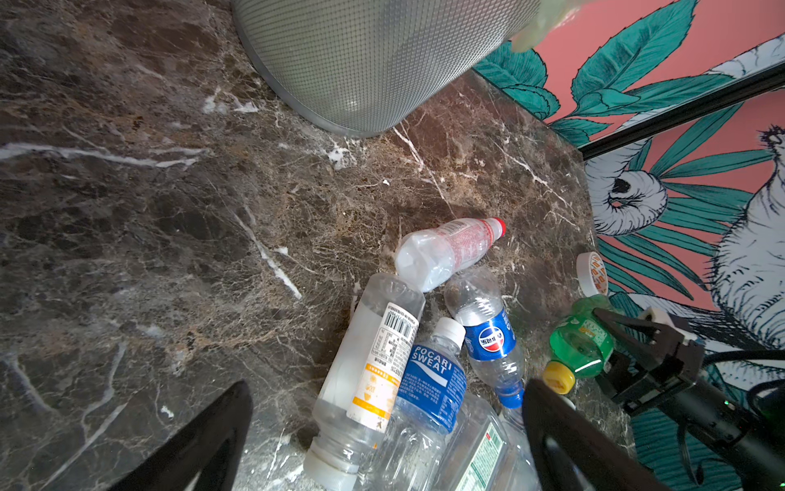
- When the green bottle at (582, 341) is dragged toward the photo's centre, which side of it leads, left or right?
- Left
- Suppose two grippers wait at opposite side edges of the image. Which one, right or left, has the shorter reach to the green bottle at (582, 341)?
- Right
